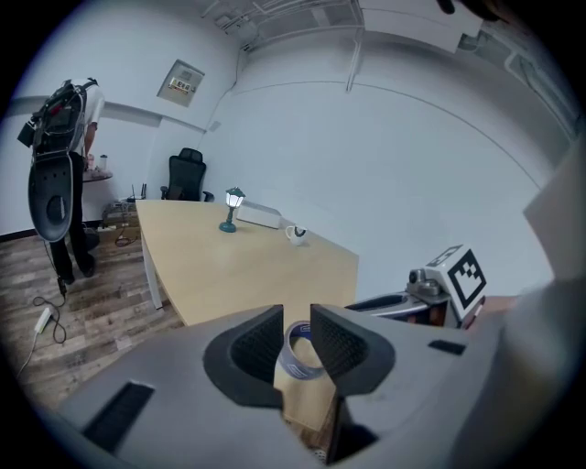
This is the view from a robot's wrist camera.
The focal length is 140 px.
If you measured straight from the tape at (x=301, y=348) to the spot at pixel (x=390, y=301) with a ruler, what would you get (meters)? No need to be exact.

0.18 meters.

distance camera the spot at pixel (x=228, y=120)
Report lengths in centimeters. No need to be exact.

144 centimeters.

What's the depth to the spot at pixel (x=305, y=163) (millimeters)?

1063 millimeters.

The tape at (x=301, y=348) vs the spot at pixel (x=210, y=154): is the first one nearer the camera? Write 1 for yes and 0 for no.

1

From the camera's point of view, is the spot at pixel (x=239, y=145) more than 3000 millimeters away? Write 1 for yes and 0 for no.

0

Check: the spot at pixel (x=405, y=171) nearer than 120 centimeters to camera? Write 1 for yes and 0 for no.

1

